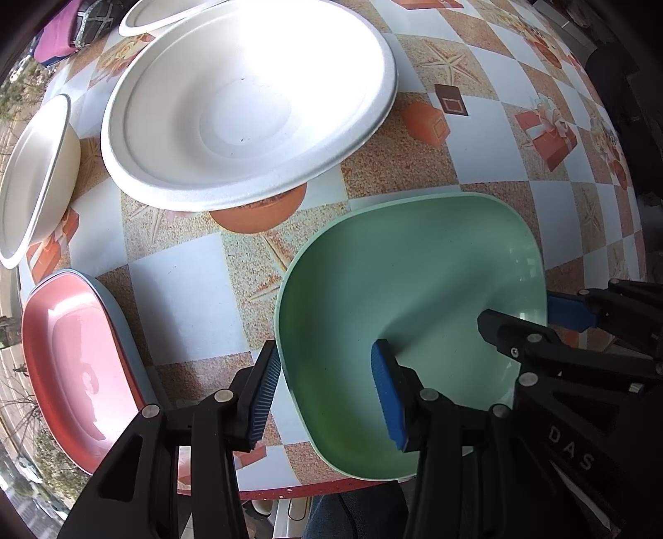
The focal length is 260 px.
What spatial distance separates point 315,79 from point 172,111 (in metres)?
0.098

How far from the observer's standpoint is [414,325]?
0.126 meters

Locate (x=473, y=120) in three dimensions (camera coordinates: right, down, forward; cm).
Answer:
(10.5, -11.5, 13.2)

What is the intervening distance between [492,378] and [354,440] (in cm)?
9.0

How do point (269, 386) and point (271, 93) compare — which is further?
point (271, 93)

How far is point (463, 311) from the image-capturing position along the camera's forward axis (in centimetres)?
12.6

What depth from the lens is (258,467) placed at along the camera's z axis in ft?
0.470

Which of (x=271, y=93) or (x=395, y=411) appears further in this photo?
(x=271, y=93)

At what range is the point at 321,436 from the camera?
120 millimetres

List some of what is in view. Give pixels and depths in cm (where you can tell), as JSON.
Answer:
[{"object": "large white bowl", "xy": [248, 103], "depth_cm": 12.5}, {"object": "pink dish", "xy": [78, 365]}]

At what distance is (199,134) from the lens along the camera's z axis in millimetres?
124

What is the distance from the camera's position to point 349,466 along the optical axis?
0.117 meters

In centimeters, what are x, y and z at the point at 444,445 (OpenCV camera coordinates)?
(3.1, 4.3, 5.1)

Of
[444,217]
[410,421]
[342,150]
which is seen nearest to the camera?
[410,421]

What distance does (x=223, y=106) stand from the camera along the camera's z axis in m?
0.124

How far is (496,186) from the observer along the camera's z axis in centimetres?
13.6

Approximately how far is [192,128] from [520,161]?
233mm

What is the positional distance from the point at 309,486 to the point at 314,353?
124 mm
